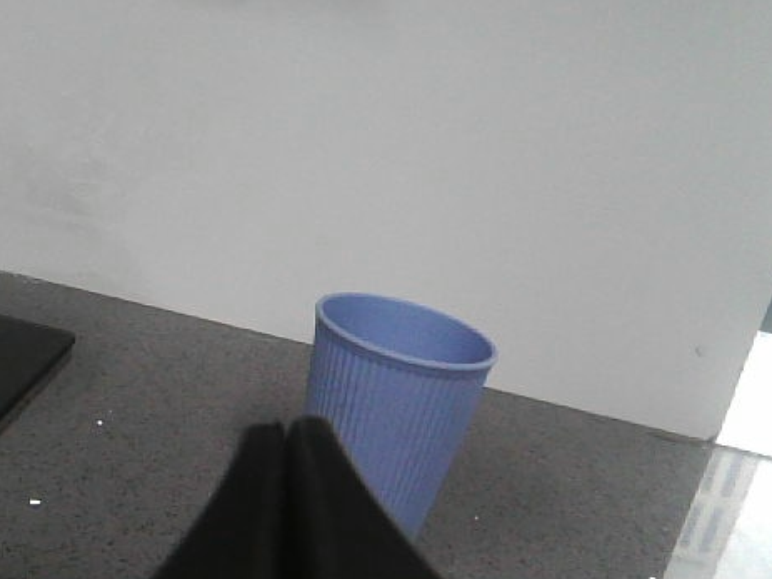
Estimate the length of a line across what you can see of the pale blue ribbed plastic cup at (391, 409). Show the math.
Physical span ≈ 7.3 cm
Edge pixels: (308, 375), (462, 439)
Span in the image = √((462 − 308)² + (439 − 375)²) = 167 px
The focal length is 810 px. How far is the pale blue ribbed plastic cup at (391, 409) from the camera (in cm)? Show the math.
Distance from the camera = focal length × physical span ÷ span in the image = 810 × 7.3 ÷ 167 = 35.4 cm
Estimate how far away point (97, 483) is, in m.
0.38
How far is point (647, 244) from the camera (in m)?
0.56
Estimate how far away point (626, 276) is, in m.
0.57
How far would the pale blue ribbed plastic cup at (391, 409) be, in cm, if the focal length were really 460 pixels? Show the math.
Distance from the camera = focal length × physical span ÷ span in the image = 460 × 7.3 ÷ 167 = 20.1 cm
